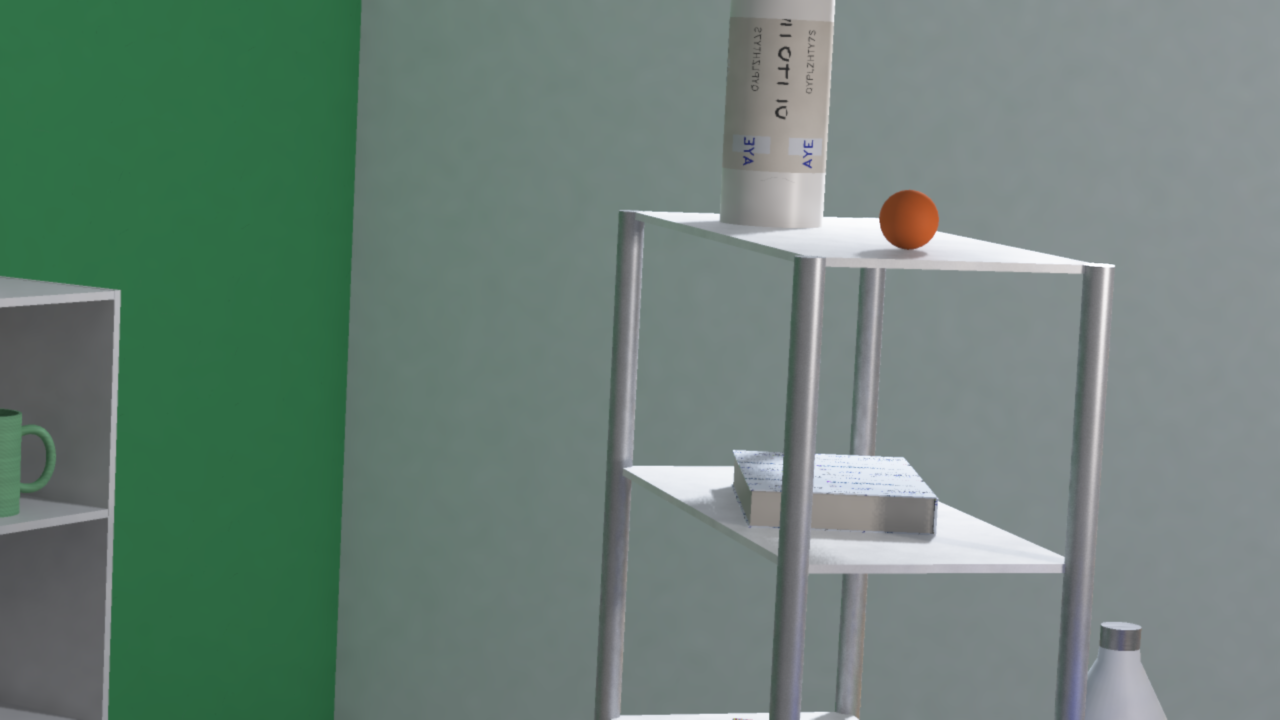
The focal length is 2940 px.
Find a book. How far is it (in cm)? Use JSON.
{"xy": [840, 493], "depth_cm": 200.6}
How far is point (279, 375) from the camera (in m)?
5.601
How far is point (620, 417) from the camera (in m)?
2.250
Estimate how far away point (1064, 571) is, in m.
1.924
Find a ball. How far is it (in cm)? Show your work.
Location: (908, 219)
Edges: (879, 220), (938, 220)
Size in the image = 938 - 879 = 59 px
Real size ≈ 3.9 cm
Distance from the camera = focal length · real size / size in the image = 2940 · 3.9 / 59 = 194.3 cm
